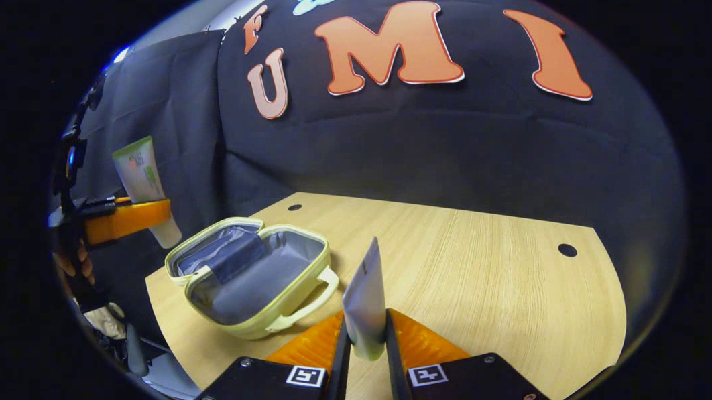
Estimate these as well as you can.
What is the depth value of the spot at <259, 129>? Around 0.776 m.
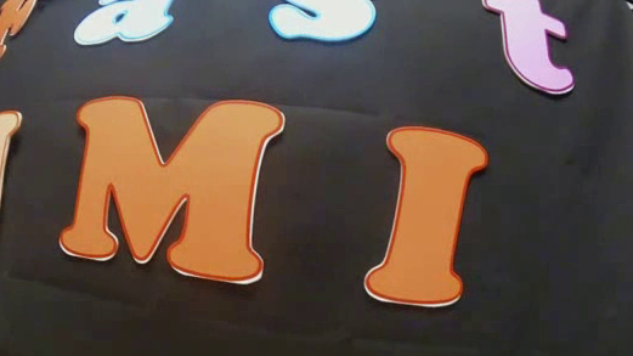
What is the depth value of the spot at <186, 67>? Around 0.583 m.
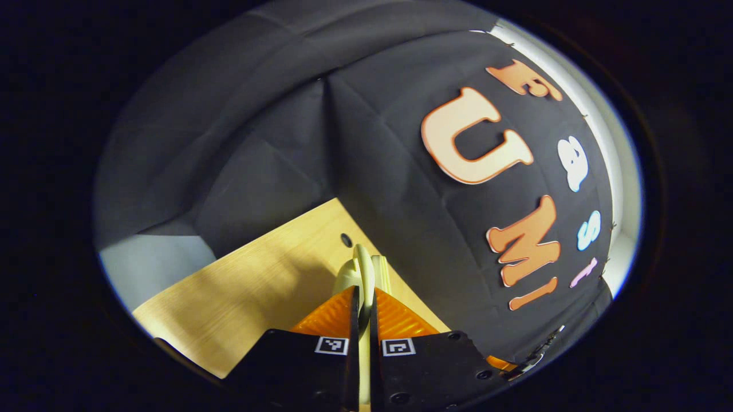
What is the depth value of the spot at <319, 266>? Around 0.421 m.
